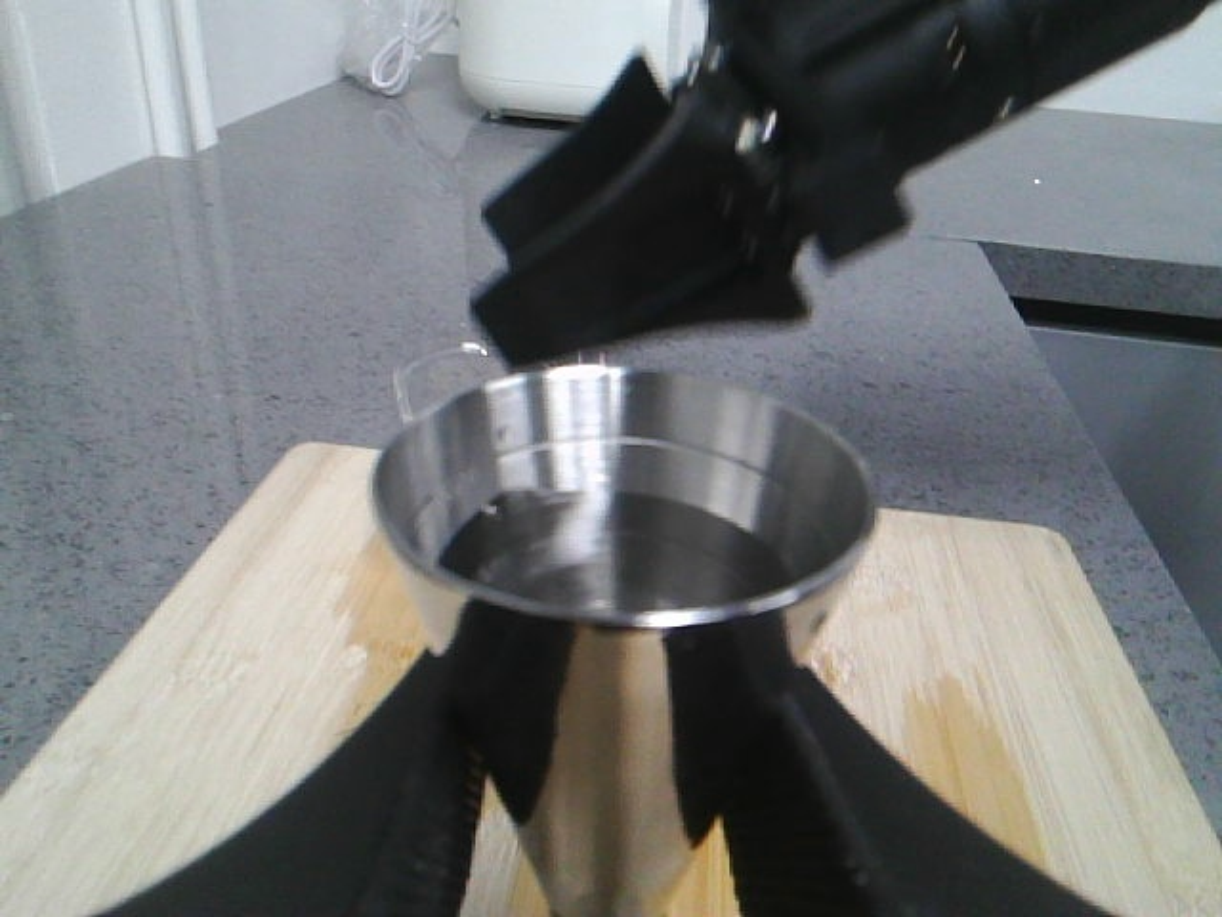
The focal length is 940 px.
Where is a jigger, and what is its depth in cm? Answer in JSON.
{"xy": [625, 543], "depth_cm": 11.2}
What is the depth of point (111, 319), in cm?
47.5
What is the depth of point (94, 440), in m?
0.38
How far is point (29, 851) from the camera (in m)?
0.20
